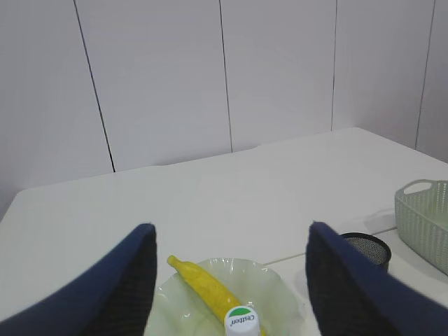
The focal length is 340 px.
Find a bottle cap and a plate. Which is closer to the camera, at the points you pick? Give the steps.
Bottle cap: pixel (241, 322), depth ≈ 31.8 cm
Plate: pixel (179, 313), depth ≈ 53.5 cm
Compare the depths: 31.8 < 53.5
Closer to the camera: bottle cap
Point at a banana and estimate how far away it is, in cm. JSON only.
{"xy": [213, 293], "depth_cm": 53.4}
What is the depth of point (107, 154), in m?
1.072
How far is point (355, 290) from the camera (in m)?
0.080
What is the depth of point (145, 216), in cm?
83.7
